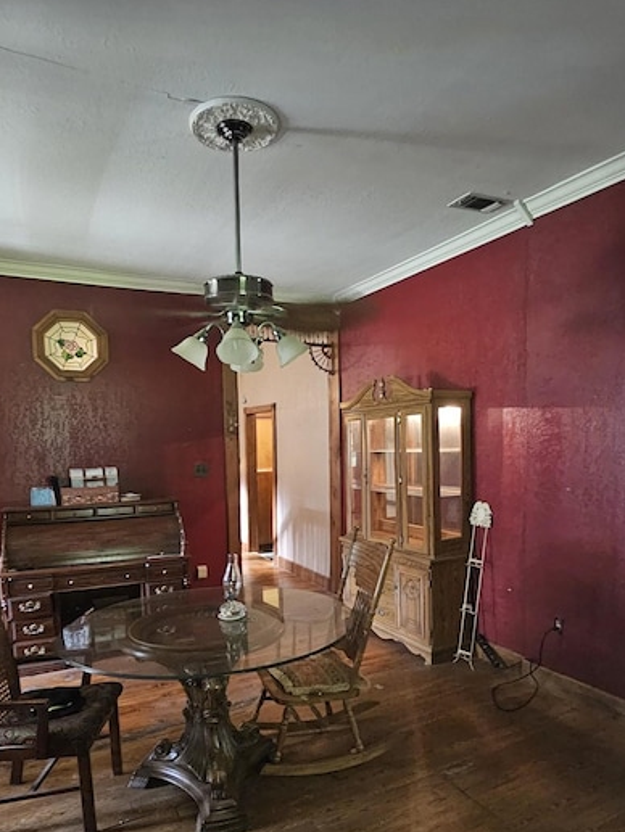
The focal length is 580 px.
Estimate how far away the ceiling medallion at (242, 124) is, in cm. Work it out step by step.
Edge pixels: (189, 126), (283, 124)
True span ~ 38.4 cm
Span in pixels = sqrt((283 - 189)**2 + (126 - 124)**2) = 94 px
Depth = focal length * true span / span in pixels = 580 * 38.4 / 94 = 236.9 cm
